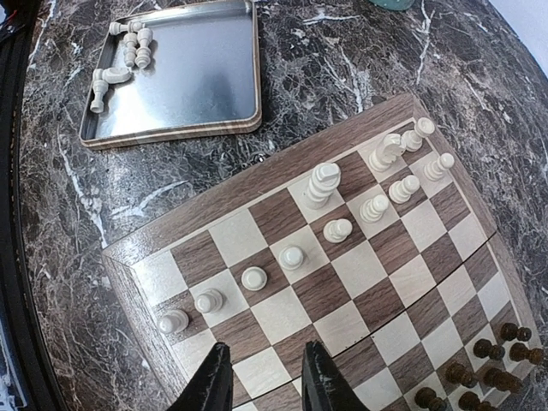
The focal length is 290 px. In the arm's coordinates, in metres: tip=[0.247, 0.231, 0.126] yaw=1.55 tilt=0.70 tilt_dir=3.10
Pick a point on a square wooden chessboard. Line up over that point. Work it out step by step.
Square wooden chessboard: pixel (258, 183)
Spot straight below the gripper: (265, 321)
Error right in the picture ≈ -0.005 m
Error up in the picture ≈ 0.093 m
Picture right, in the arm's axes = (cos(yaw), sin(yaw)) = (cos(1.55), sin(1.55)) = (0.021, 1.000)
Picture up, in the arm's axes = (-sin(yaw), cos(yaw)) = (-1.000, 0.021)
Move = error right × picture right + error up × picture up = -0.005 × (0.021, 1.000) + 0.093 × (-1.000, 0.021) = (-0.093, -0.003) m
Target = tip + move = (0.247, 0.231) + (-0.093, -0.003) = (0.154, 0.228) m
Length of the move = √((-0.093)² + (-0.003)²) = 0.093 m
Lined up before the move (within 0.02 m)? 0.093 ≥ 0.02, so no
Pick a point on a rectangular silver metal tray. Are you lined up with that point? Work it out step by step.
Rectangular silver metal tray: pixel (172, 136)
Spot straight below the gripper: (265, 321)
Error right in the picture ≈ -0.077 m
Error up in the picture ≈ 0.140 m
Picture right, in the arm's axes = (cos(yaw), sin(yaw)) = (cos(1.55), sin(1.55)) = (0.021, 1.000)
Picture up, in the arm's axes = (-sin(yaw), cos(yaw)) = (-1.000, 0.021)
Move = error right × picture right + error up × picture up = -0.077 × (0.021, 1.000) + 0.140 × (-1.000, 0.021) = (-0.142, -0.074) m
Target = tip + move = (0.247, 0.231) + (-0.142, -0.074) = (0.105, 0.157) m
Length of the move = √((-0.142)² + (-0.074)²) = 0.160 m
Lined up (within 0.02 m)? 0.160 ≥ 0.02, so no
